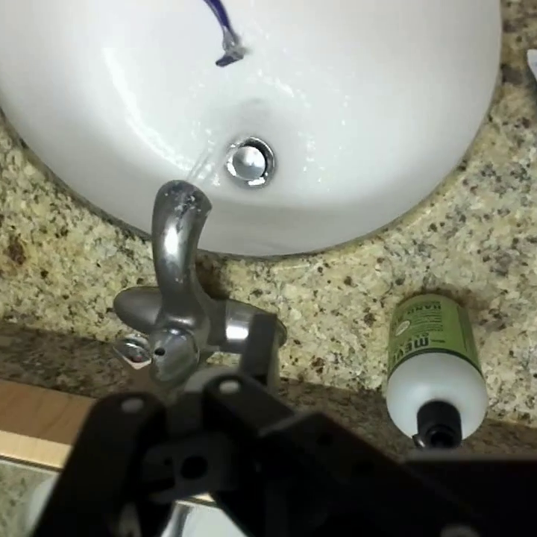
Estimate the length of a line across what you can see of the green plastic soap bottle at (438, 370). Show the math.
Physical size ≈ 6.6 cm
Edge pixels: (383, 384), (479, 360)
Size in the image = √((479 - 383)² + (384 - 360)²) = 99 px
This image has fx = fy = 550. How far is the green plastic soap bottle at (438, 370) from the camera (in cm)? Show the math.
Depth = focal length × physical size / size in the image = 550 × 6.6 / 99 = 36.7 cm
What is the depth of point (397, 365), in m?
0.372
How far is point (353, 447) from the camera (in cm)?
9.0
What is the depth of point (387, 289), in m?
0.462
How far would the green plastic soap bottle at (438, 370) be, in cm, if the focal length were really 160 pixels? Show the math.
Depth = focal length × physical size / size in the image = 160 × 6.6 / 99 = 10.7 cm
